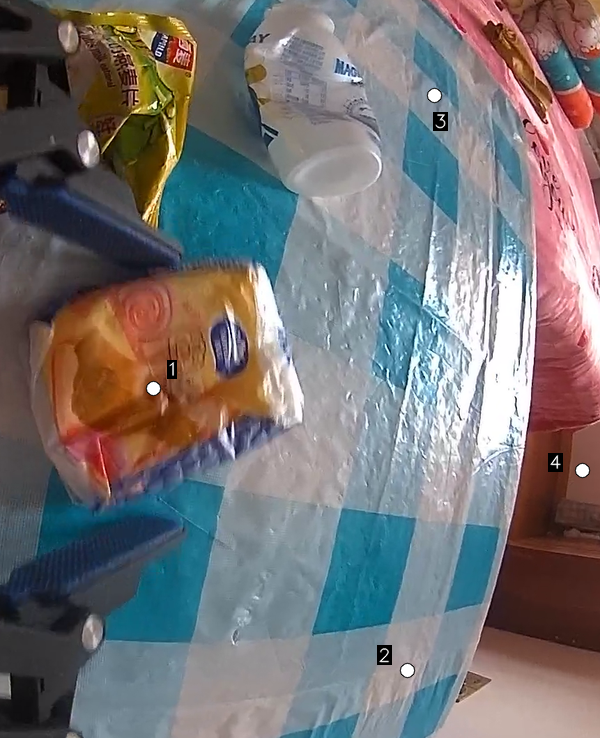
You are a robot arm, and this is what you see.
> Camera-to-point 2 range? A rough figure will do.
It's about 198 millimeters away.
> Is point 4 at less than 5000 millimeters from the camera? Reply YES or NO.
YES
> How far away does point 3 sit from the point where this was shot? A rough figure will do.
The camera is 247 millimeters from point 3.
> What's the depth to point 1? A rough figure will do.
I'd say 105 millimeters.
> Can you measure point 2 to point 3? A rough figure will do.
Straight line: 370 millimeters.
